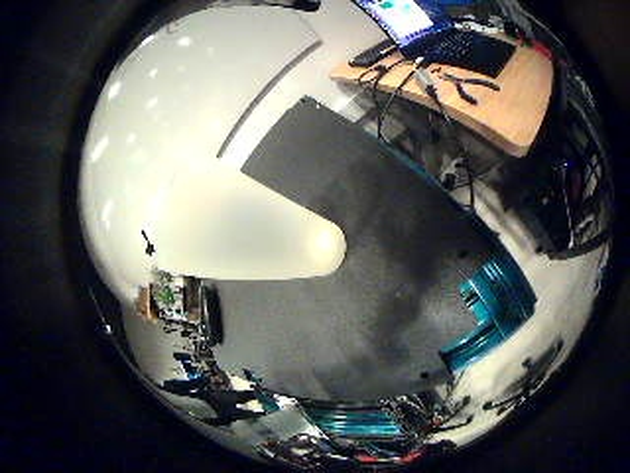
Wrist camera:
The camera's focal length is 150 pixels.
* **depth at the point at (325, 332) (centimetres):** 15.0
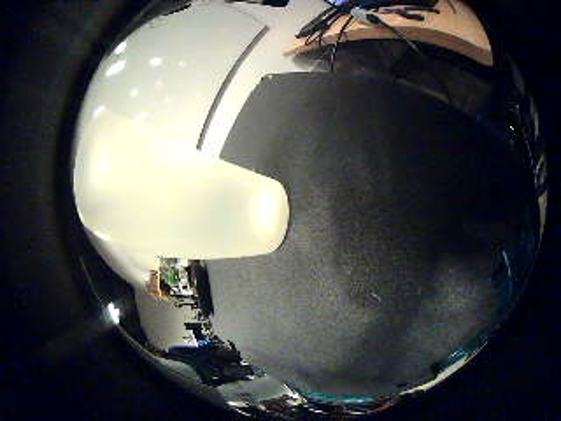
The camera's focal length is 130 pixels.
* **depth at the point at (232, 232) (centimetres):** 6.6
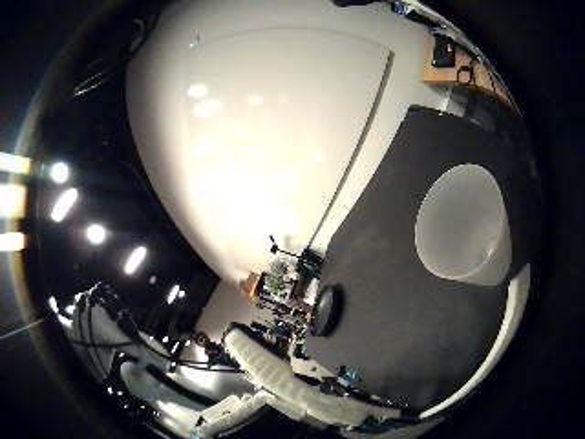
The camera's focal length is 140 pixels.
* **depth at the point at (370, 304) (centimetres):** 33.7
